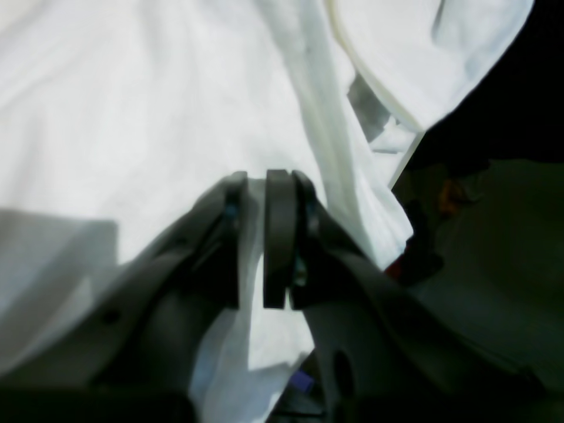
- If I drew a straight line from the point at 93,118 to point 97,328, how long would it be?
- approximately 6.7 cm
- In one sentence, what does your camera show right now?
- My camera shows my black gripper fingers at a creased white cloth, with a dark, blurry area to the right.
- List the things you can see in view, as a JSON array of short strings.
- ["white cloth", "black gripper fingers", "dark background"]
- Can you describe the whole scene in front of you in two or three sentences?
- A rumpled white cloth fills most of the view, with folds and soft shadows across it. My two black gripper fingers reach up from the bottom and overlap the cloth. Past the cloth's edge on the right, the background is dark and blurry, with dim greenish and reddish patches.
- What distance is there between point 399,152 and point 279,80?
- approximately 12.4 cm
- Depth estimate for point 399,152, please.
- approximately 21.4 cm
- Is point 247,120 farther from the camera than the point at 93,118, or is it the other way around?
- point 247,120
